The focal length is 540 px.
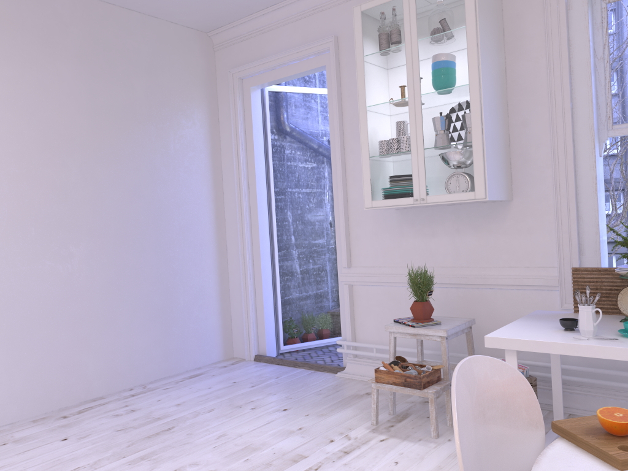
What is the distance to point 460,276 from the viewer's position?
3519 millimetres

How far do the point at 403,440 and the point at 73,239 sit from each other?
261 centimetres

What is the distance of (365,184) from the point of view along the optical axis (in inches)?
138

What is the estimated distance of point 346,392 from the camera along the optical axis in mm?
3718

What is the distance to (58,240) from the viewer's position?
3762 mm

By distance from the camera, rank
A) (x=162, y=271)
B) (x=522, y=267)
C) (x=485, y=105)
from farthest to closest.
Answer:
(x=162, y=271)
(x=522, y=267)
(x=485, y=105)

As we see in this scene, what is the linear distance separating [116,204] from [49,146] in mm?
624

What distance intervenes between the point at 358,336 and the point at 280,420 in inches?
40.8

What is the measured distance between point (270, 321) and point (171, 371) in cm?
94

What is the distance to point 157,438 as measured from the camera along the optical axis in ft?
10.1

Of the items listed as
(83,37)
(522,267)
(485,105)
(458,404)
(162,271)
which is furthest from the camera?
(162,271)

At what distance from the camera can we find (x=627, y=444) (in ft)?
3.74

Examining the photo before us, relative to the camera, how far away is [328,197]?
5157mm

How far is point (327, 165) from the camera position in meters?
5.16

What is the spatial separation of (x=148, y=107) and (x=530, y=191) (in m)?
2.95

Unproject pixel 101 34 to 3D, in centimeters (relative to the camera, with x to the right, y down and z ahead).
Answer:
(-159, -150, 407)

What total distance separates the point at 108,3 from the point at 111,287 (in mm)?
2140

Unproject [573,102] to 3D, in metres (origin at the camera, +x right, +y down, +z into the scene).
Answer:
(1.48, -0.76, 3.10)

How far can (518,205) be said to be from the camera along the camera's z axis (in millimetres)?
3283

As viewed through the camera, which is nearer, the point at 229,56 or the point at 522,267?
the point at 522,267

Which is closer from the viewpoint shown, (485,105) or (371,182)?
(485,105)

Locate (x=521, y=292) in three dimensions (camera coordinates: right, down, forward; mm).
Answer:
(1258, 344, 3296)

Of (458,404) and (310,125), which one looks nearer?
(458,404)
